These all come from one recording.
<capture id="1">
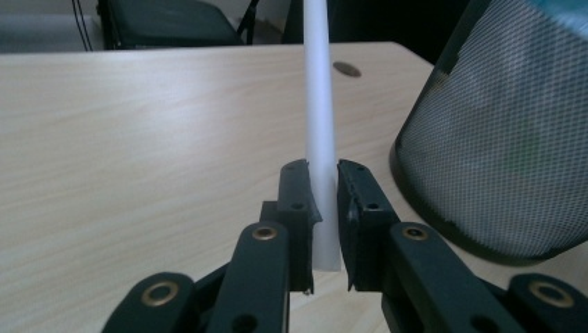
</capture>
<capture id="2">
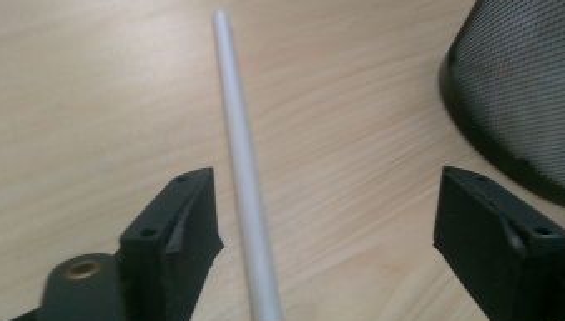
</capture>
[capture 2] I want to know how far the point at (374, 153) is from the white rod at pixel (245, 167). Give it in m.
The distance from the point at (374, 153) to the white rod at pixel (245, 167) is 0.086 m.

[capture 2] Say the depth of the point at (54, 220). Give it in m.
The point at (54, 220) lies at roughly 0.165 m from the camera.

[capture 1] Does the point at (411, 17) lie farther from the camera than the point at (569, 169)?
yes

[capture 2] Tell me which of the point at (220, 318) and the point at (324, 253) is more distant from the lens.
Of the point at (220, 318) and the point at (324, 253), the one farther from the camera is the point at (324, 253).

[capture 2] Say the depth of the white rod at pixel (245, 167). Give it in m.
The estimated depth of the white rod at pixel (245, 167) from the camera is 0.201 m.

